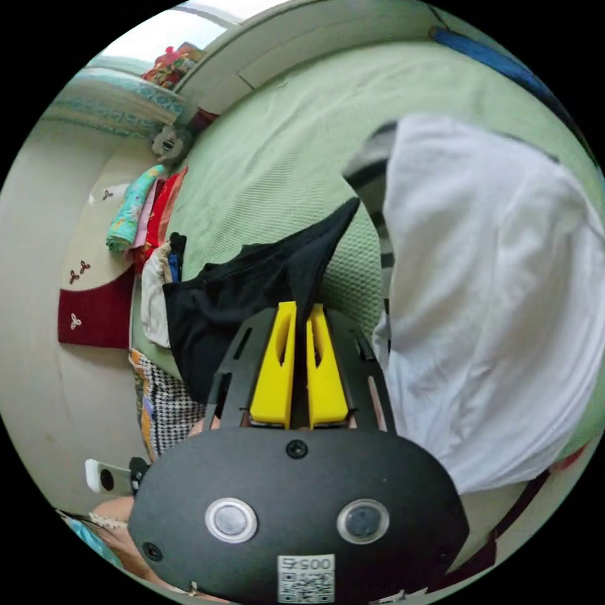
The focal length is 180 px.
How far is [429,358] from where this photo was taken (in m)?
0.118

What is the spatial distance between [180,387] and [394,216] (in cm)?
126.6

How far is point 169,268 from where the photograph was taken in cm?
52.8

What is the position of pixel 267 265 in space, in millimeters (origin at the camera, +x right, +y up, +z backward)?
(-65, 70, -337)

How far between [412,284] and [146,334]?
94.2 cm

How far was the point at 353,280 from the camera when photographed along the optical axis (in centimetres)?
25.2

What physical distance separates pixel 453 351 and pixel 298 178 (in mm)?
402

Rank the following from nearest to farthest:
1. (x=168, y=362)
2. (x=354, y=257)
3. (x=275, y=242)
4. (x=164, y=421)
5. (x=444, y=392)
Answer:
(x=444, y=392)
(x=354, y=257)
(x=275, y=242)
(x=168, y=362)
(x=164, y=421)

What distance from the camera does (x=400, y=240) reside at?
0.365 ft

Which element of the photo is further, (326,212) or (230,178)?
(230,178)

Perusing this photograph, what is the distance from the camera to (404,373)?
0.452 feet

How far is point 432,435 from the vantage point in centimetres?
11.1

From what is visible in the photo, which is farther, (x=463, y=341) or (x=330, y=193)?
(x=330, y=193)

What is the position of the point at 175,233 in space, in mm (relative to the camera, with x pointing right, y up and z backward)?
(-475, 263, -570)

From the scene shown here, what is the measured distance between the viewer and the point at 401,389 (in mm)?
141

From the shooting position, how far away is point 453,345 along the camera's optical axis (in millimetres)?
99

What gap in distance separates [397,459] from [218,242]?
556mm

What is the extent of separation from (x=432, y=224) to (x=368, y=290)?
0.150m

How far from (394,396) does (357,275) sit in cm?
16.2

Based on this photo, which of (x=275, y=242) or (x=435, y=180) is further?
(x=275, y=242)

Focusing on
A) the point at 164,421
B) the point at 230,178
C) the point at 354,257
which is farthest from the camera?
the point at 164,421

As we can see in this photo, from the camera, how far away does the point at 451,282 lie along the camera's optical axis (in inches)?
3.65

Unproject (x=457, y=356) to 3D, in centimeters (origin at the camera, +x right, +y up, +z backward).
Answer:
(10.8, -3.6, -9.6)
